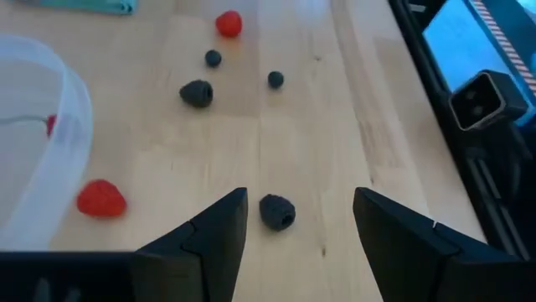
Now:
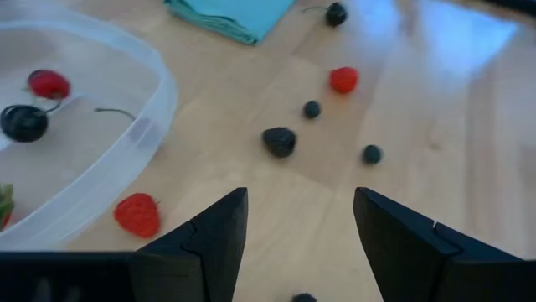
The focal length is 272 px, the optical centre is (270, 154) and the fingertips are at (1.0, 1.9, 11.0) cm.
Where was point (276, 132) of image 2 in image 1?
[192, 86]
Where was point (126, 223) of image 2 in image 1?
[93, 210]
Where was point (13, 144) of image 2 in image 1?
out of view
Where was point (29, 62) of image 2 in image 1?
out of view
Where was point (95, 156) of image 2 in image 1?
[31, 165]
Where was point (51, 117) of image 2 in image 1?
out of view
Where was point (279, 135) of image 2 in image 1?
[196, 88]
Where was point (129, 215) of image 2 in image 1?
[94, 202]
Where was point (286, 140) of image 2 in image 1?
[204, 91]
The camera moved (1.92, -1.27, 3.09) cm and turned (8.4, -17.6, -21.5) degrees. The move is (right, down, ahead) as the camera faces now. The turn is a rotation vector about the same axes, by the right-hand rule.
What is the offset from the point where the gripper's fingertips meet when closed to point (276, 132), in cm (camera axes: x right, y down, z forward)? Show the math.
Same point in image 1: (192, 86)
Lens distortion: small
Corrected for the turn = (192, 86) rotated by (-8.4, 17.6, 21.5) degrees = (298, 121)
Parallax in x = 298 - 276 = 22 px
Pixels from centre = 298 - 270 = 28 px
Depth = (focal length · move right - pixels from centre · move ahead) / parallax = (272 · 1.92 - 28 · 3.09) / 22 = (522.24 - 86.52) / 22 = 435.72 / 22 = 19.8 cm
Right of the camera = (x - centre x) · depth / focal length = (276 - 270) · 19.8 / 272 = 0.4 cm
Down from the camera = (y - centre y) · depth / focal length = (132 - 154) · 19.8 / 272 = -1.6 cm
From the fingertips = (right, down, depth) - fingertips = (0.4, -1.6, 19.8) - (1.0, 1.9, 11.0) = (-0.6, -3.5, 8.8) cm
Between the fingers? no
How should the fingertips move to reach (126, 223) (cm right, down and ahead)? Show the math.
Same point in image 1: (93, 210)
Lens distortion: small
Corrected for the turn = (93, 210) rotated by (-8.4, 17.6, 21.5) degrees = (177, 194)
Parallax in x = 177 - 126 = 51 px
Pixels from centre = 177 - 270 = -93 px
Depth = (focal length · move right - pixels from centre · move ahead) / parallax = (272 · 1.92 - (-93) · 3.09) / 51 = (522.24 - (-287.37)) / 51 = 809.61 / 51 = 15.9 cm
Right of the camera = (x - centre x) · depth / focal length = (126 - 270) · 15.9 / 272 = -8.4 cm
Down from the camera = (y - centre y) · depth / focal length = (223 - 154) · 15.9 / 272 = 4.0 cm
From the fingertips = (right, down, depth) - fingertips = (-8.4, 4.0, 15.9) - (1.0, 1.9, 11.0) = (-9.4, 2.1, 4.9) cm
Between the fingers? no
